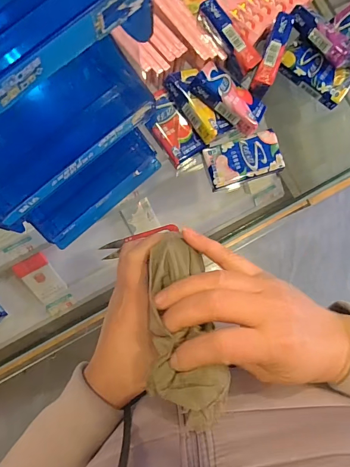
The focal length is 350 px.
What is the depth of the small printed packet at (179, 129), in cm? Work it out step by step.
Edge pixels: (155, 94), (199, 153)
Actual size ≈ 9.0 cm
Size in the image = sqrt((199 - 155)^2 + (153 - 94)^2) = 74 px
Depth = focal length * actual size / size in the image = 350 * 9.0 / 74 = 42.6 cm
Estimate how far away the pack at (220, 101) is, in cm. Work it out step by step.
Edge pixels: (197, 73), (258, 124)
Actual size ≈ 9.6 cm
Size in the image = sqrt((258 - 197)^2 + (124 - 73)^2) = 80 px
Depth = focal length * actual size / size in the image = 350 * 9.6 / 80 = 42.0 cm
